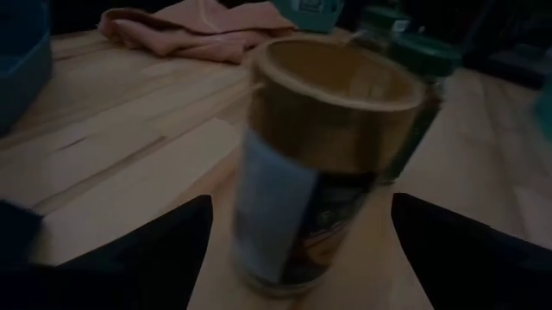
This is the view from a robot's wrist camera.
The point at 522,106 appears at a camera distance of 20.0 inches.
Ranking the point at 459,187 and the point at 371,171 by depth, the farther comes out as the point at 459,187.
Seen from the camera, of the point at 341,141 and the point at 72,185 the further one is the point at 72,185.
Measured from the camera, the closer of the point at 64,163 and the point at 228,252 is the point at 228,252.
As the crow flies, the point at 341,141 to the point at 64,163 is 7.7 inches.
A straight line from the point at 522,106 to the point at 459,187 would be 15.1 inches long.
